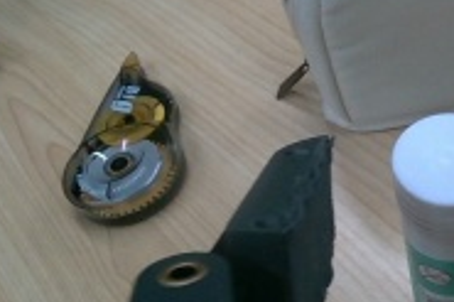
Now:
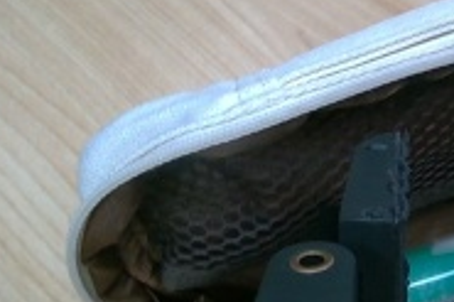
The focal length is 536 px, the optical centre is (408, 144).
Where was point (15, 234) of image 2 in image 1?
[203, 60]
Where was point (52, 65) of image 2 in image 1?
out of view
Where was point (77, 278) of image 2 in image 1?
out of view
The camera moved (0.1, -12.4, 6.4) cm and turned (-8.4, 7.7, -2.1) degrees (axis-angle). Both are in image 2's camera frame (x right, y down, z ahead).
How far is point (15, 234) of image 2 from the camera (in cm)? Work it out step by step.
In image 1: (203, 60)
Lens distortion: small
Without the rotation = (203, 60) rotated by (8.4, -7.7, 2.1) degrees = (111, -41)
Disparity in y = -41 − 234 = -275 px
Pixels from centre = -41 − 144 = -185 px
Depth = (focal length × move down − pixels from centre × move ahead) / disparity = (536 × (-12.4) − (-185) × 6.4) / (-275) = (-6646.4 − (-1184)) / (-275) = -5462.4 / (-275) = 19.9 cm
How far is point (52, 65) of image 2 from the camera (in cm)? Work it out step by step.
In image 1: out of view, so can't triangulate
Depth by eye ≈ 23.6 cm
